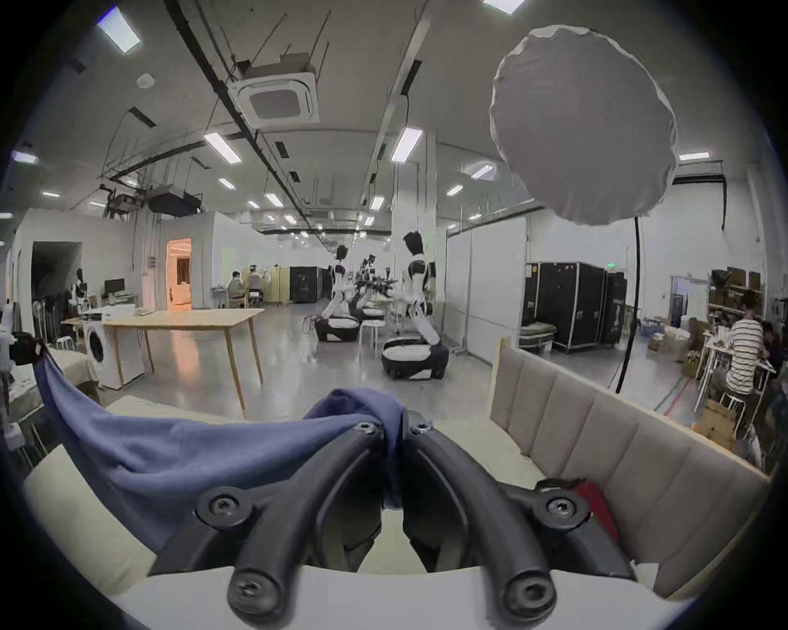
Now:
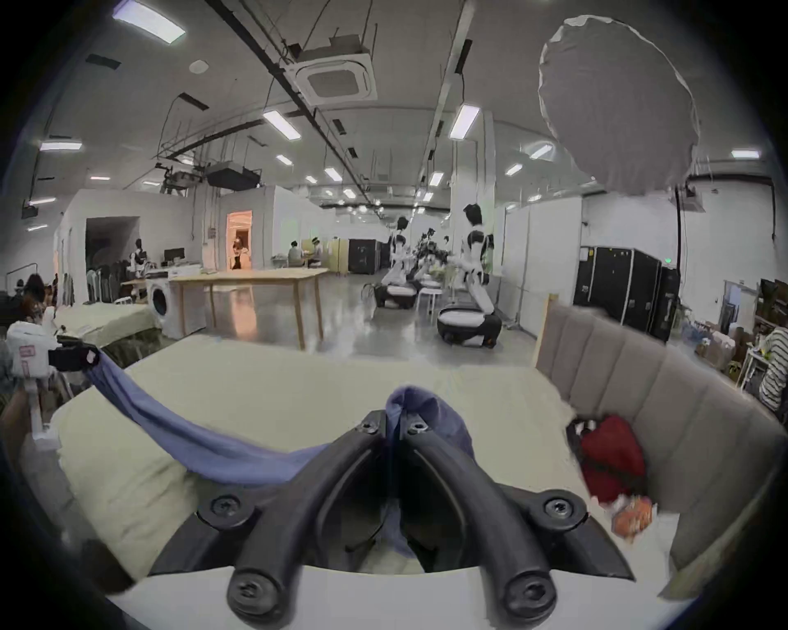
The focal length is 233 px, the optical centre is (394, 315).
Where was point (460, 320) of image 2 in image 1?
[405, 355]
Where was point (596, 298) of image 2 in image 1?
[543, 314]
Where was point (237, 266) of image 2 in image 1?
[175, 300]
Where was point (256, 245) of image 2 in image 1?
[196, 274]
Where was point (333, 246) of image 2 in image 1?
[274, 275]
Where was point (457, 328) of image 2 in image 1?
[403, 363]
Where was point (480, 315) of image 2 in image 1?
[426, 348]
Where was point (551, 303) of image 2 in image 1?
[503, 348]
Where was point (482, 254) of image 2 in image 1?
[424, 284]
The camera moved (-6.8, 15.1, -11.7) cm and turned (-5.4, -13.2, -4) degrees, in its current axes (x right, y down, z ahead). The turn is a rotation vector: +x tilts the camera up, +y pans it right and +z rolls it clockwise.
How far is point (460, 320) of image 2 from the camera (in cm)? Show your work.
Match in image 1: (405, 355)
Lens distortion: small
Without the rotation = (405, 355) rotated by (5.4, 13.2, 4) degrees = (458, 336)
Parallax in y = 336 - 320 = 16 px
Pixels from centre = 336 - 315 = 21 px
Depth = (focal length * move down - pixels from centre * move ahead) / parallax = (233 * 15.1 - 21 * (-11.7)) / 16 = (3518.3 - (-245.7)) / 16 = 3764 / 16 = 235.2 cm
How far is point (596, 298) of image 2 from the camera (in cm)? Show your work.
Match in image 1: (543, 314)
Lens distortion: too large to triangulate
Depth ≈ 297.0 cm
